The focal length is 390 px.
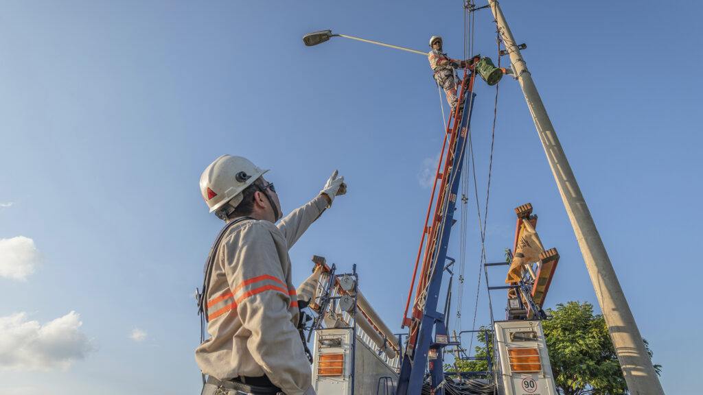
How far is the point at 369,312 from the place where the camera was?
35.2 ft

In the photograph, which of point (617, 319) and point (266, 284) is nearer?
point (266, 284)

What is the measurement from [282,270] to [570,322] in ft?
62.2

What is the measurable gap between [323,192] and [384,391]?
7329mm

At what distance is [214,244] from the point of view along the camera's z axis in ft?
6.59

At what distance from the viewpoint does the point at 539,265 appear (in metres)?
8.30

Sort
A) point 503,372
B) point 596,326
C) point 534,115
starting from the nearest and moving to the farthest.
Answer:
1. point 534,115
2. point 503,372
3. point 596,326

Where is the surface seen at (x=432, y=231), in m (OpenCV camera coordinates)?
(1.83, 0.76, 8.84)

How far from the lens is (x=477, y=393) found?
10.3m

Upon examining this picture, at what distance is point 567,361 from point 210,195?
17636mm

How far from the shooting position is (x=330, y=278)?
28.7 ft

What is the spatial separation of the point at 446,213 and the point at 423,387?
4.91m

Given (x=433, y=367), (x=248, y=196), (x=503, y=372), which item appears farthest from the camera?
(x=433, y=367)

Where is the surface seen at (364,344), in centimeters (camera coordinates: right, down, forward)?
(28, 306, 817)

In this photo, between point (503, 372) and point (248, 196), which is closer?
point (248, 196)

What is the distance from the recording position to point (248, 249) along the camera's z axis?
1.76 m

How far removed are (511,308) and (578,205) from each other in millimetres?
3720

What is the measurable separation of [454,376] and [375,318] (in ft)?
14.3

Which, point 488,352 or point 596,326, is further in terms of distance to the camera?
point 596,326

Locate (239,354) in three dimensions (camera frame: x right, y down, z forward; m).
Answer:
(-0.49, 0.68, 1.71)

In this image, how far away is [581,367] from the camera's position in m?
15.4

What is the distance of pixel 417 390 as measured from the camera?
7781mm

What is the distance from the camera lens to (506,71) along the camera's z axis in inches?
333
